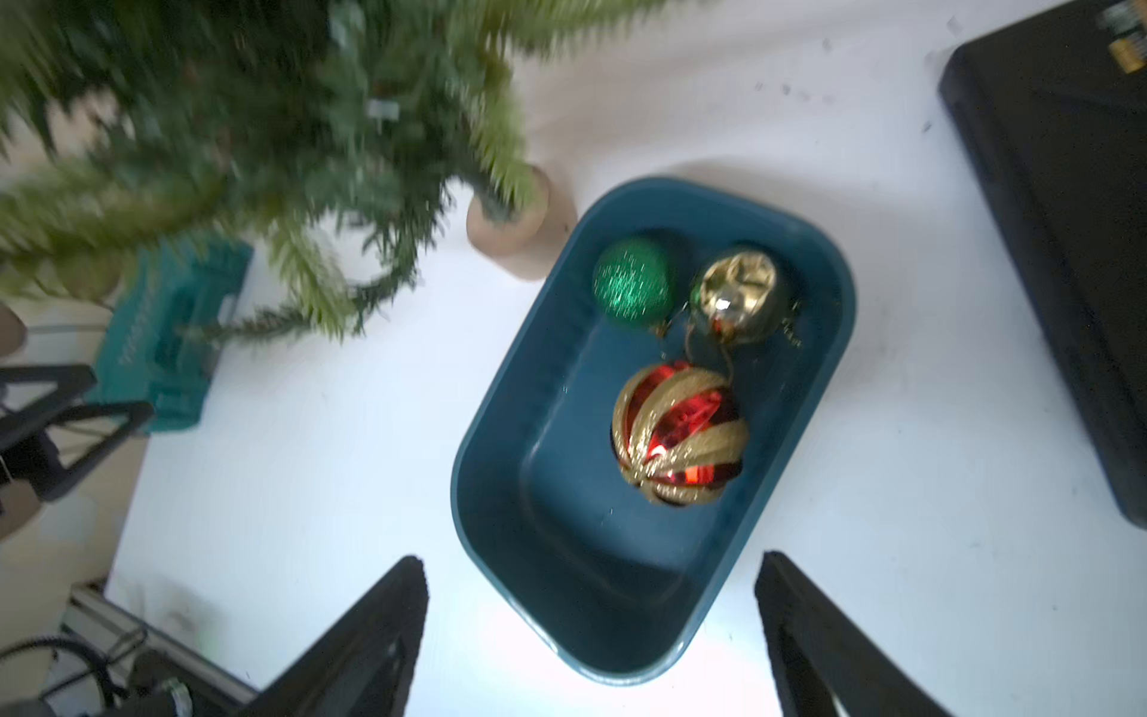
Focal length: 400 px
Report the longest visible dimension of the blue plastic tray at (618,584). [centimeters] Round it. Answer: About 25 centimetres
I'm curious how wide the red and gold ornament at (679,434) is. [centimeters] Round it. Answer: About 7 centimetres
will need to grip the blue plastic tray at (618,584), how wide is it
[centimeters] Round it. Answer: About 17 centimetres
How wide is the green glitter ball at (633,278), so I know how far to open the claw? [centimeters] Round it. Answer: About 5 centimetres
